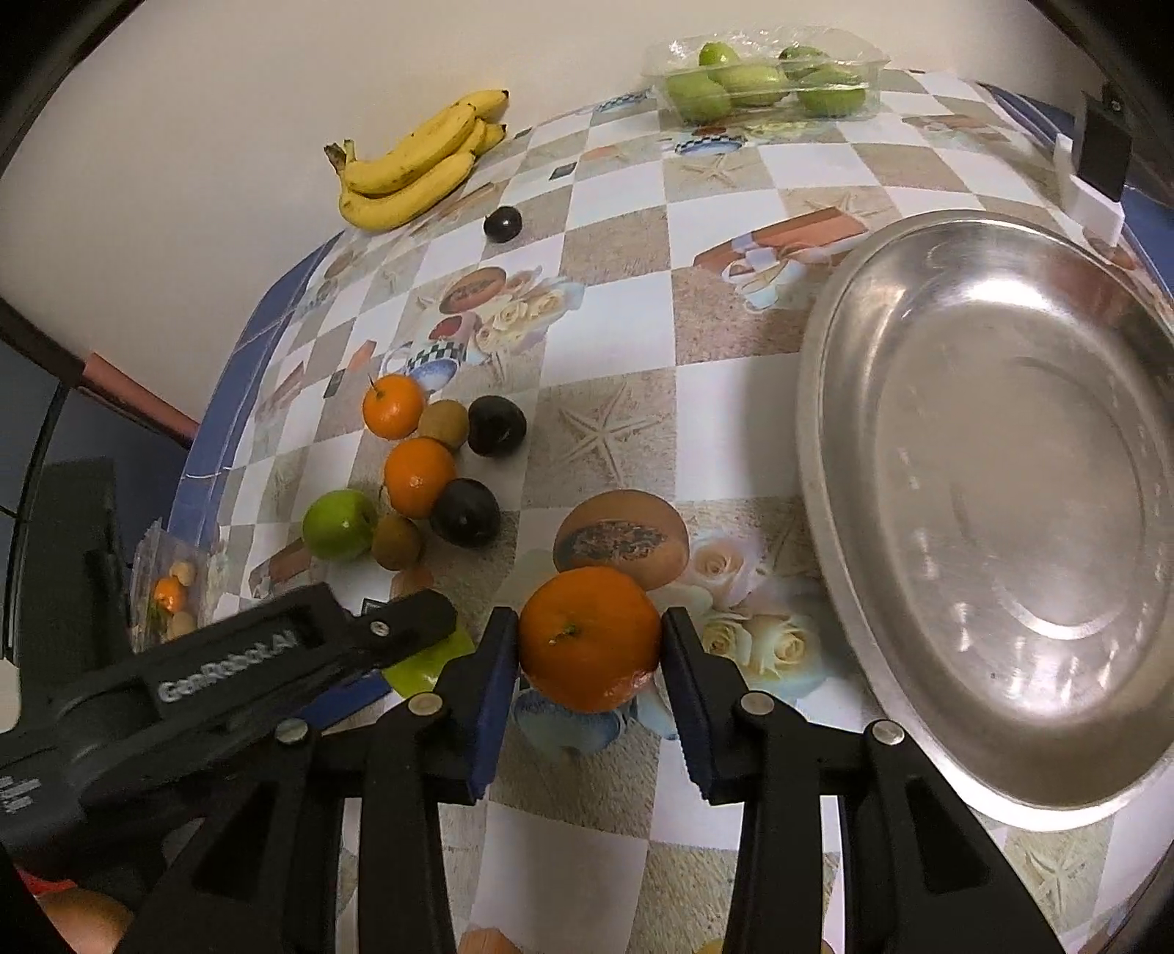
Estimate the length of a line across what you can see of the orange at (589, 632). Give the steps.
True size ≈ 4.0 cm
Endpoints: (589, 566), (589, 712)
Size in the image = 712 - 566 = 146 px
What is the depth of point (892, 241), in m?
0.12
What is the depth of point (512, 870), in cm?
13.3
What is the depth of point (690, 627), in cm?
10.7
